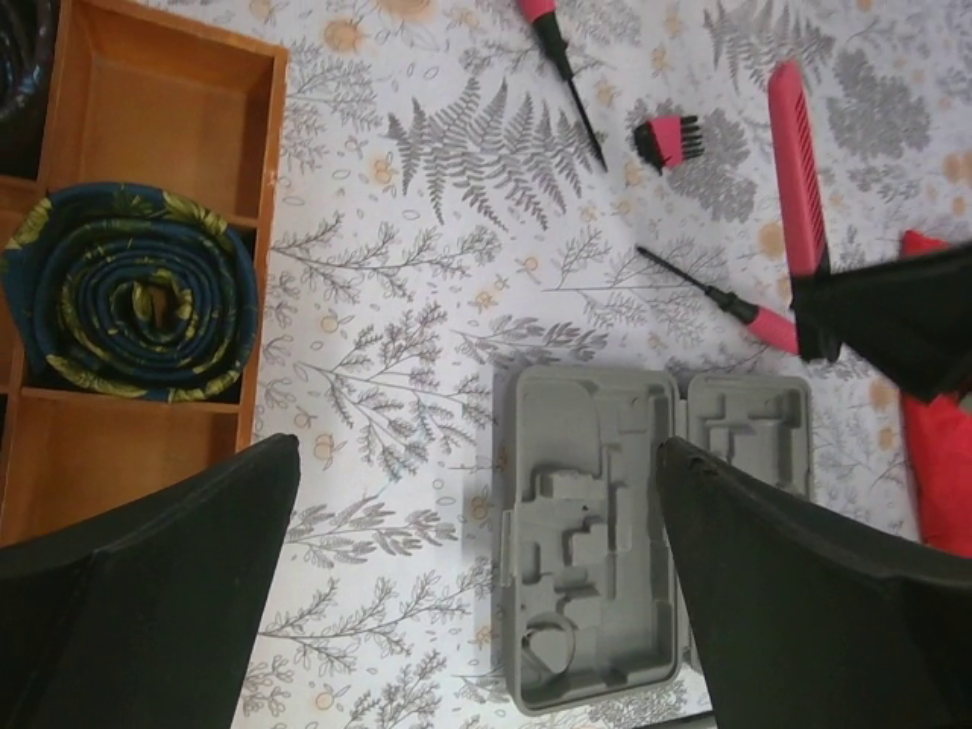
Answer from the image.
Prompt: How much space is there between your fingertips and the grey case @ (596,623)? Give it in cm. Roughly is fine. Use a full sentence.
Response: From the end effector fingertips to the grey case it is 27 cm.

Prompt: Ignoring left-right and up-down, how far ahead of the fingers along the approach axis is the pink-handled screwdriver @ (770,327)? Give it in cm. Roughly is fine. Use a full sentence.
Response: The remaining forward travel before the fingers are even with the pink-handled screwdriver @ (770,327) is 23 cm.

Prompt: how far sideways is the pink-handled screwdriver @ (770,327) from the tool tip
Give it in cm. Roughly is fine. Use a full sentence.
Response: Taken left-right from the claw, the pink-handled screwdriver @ (770,327) is located 21 cm right.

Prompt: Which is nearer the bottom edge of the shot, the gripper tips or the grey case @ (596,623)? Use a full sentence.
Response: The grey case @ (596,623) is closer to the bottom edge than the gripper tips.

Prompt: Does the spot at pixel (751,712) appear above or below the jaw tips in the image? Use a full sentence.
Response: In the image, the spot at pixel (751,712) is below the jaw tips.

